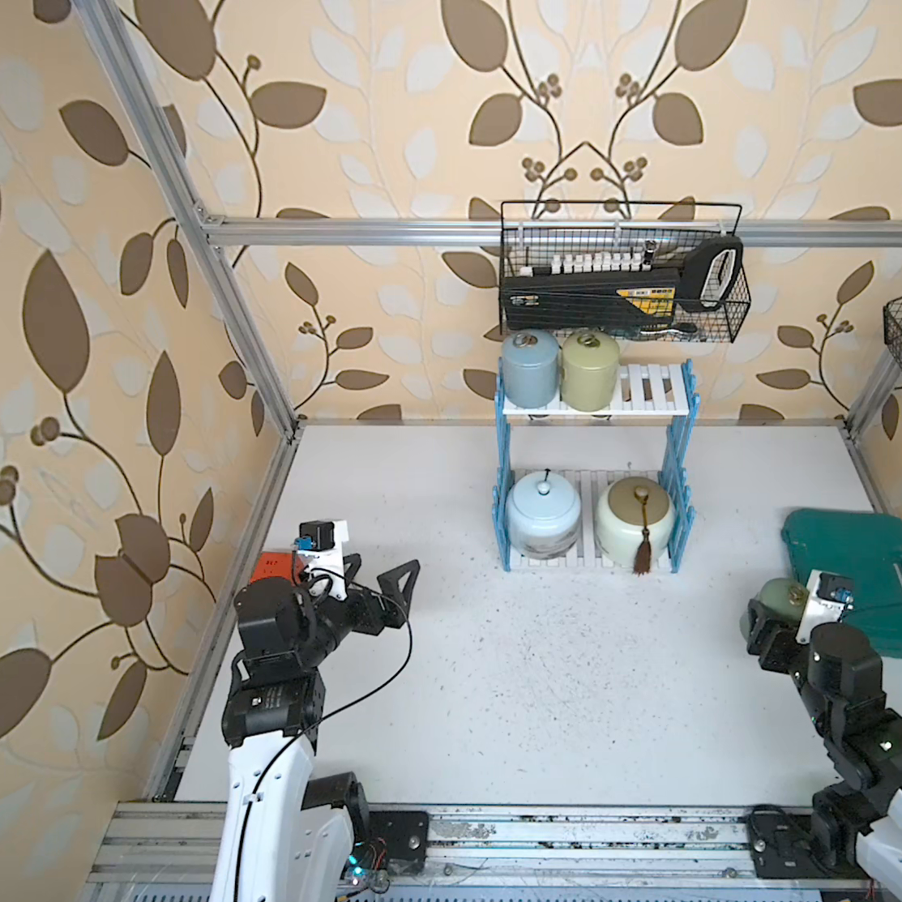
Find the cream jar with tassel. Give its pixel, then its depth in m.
(634, 513), 0.937 m
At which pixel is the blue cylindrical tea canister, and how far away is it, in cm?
(531, 357), 81.2 cm
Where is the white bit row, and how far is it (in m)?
(603, 262), 0.844 m
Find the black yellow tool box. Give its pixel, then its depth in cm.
(613, 300), 84.0 cm
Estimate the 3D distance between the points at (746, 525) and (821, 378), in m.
0.359
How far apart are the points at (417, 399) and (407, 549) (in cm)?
34.0
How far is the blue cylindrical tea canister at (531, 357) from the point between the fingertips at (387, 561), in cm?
33.3
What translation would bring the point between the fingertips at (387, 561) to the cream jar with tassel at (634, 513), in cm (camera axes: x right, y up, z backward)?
34.9, 5.5, -15.2
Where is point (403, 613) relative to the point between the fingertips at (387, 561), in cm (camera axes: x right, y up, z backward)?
3.7, -5.2, 7.7
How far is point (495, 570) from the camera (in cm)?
101.6
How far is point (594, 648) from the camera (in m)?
0.928
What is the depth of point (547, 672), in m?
0.903
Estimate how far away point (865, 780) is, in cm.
57.9
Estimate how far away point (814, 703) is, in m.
0.659
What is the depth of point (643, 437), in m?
1.206
